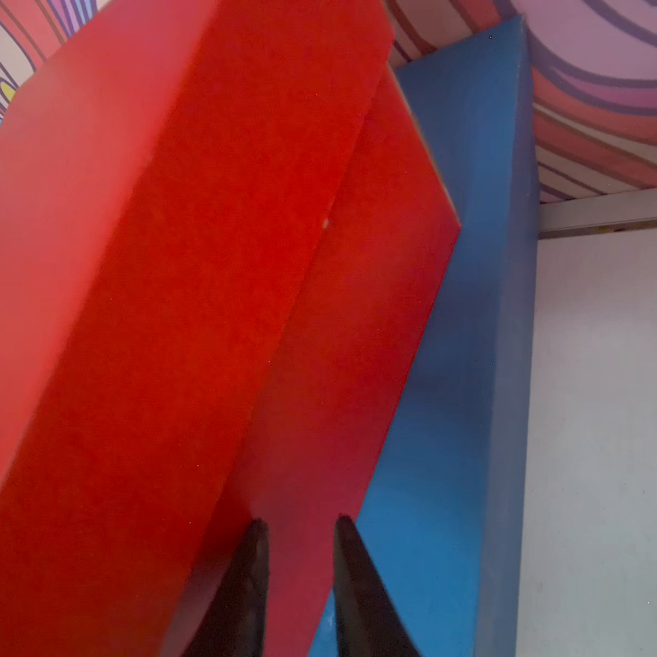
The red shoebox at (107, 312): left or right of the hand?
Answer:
left
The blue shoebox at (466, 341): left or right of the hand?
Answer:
right
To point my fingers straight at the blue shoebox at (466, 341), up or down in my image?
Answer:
up
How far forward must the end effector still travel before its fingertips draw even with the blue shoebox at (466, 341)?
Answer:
approx. 6.2 centimetres
